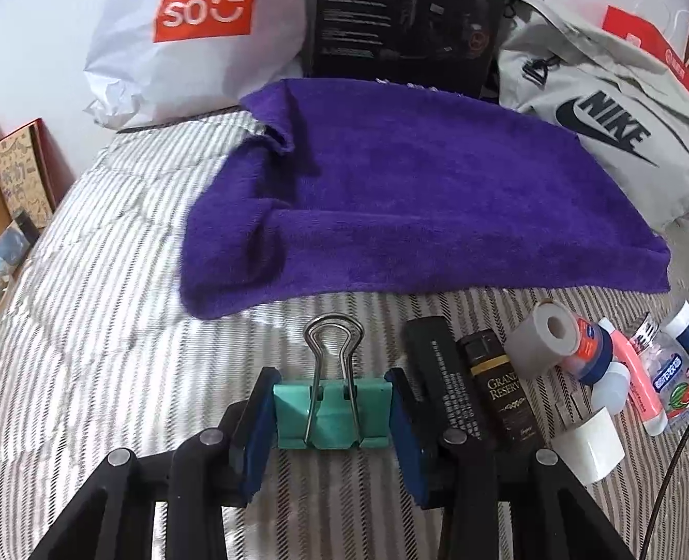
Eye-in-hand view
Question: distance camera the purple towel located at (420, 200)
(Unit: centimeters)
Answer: 19.8 centimeters.

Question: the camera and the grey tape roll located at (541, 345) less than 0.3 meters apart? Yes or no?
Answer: Yes.

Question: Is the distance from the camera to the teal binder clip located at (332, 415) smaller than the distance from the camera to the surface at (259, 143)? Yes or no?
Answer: Yes.

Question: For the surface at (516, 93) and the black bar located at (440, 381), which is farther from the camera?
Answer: The surface at (516, 93).

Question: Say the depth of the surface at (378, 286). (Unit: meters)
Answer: 0.154 meters.

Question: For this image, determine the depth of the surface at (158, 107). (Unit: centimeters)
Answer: 23.6 centimeters.

